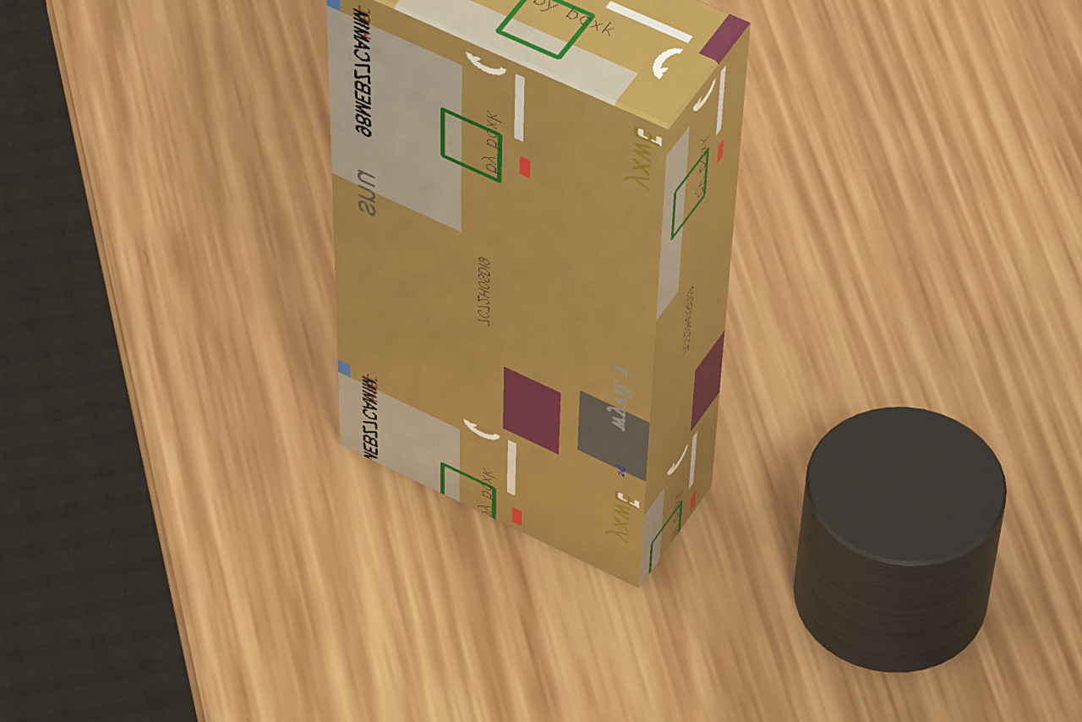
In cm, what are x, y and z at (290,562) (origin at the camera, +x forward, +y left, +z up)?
(99.9, 6.1, -4.9)

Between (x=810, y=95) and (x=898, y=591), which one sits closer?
(x=898, y=591)

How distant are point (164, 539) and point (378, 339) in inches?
3.25

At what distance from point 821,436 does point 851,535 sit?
7.9 cm

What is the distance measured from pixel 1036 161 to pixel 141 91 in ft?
0.791

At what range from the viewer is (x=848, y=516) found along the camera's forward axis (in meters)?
0.955

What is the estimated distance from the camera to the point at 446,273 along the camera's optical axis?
0.946m

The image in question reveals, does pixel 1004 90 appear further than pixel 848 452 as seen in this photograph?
Yes

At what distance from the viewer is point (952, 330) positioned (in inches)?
41.35

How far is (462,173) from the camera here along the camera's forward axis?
3.007 feet

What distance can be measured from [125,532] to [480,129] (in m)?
1.063

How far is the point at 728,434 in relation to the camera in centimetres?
102.7

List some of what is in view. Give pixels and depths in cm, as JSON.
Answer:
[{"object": "box", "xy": [538, 255], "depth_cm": 92.3}]

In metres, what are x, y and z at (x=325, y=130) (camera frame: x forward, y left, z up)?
(1.090, 0.058, 0.062)

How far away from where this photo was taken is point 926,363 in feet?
3.423

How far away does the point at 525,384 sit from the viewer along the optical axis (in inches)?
37.82

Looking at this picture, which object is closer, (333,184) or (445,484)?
(333,184)

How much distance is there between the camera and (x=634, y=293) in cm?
91.4
